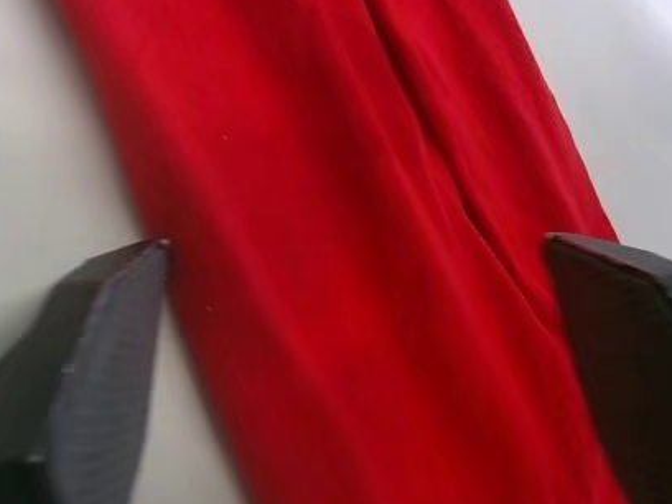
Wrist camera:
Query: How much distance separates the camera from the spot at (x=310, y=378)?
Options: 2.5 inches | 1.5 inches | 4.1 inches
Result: 4.1 inches
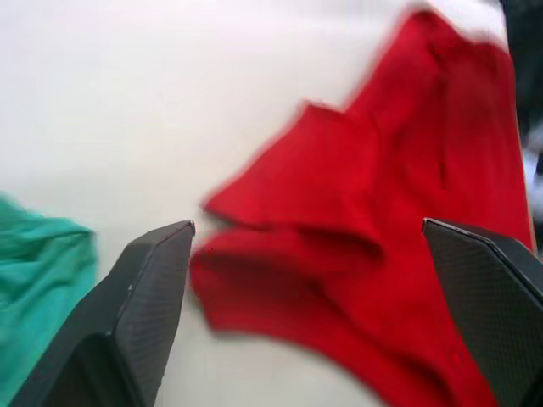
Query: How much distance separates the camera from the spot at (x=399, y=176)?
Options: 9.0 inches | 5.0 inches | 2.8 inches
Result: 9.0 inches
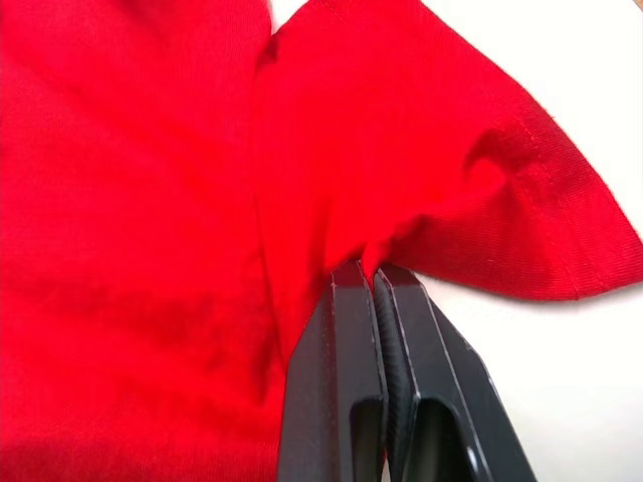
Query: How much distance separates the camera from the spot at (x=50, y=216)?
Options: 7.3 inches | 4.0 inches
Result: 4.0 inches
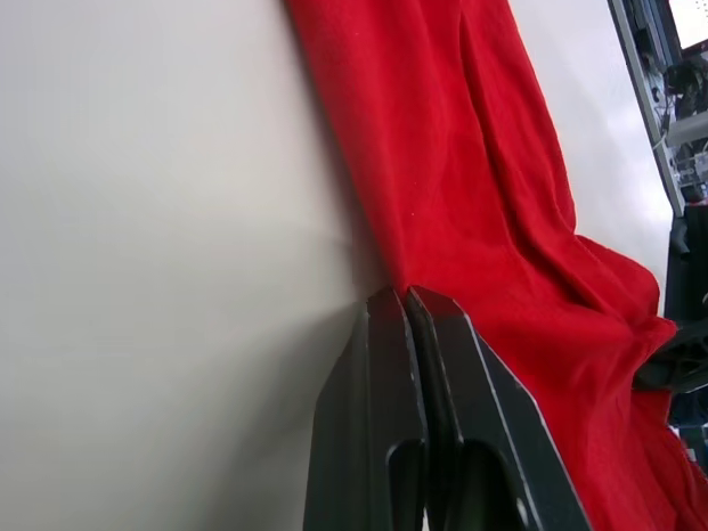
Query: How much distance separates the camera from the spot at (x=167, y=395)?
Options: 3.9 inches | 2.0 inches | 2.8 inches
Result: 2.8 inches
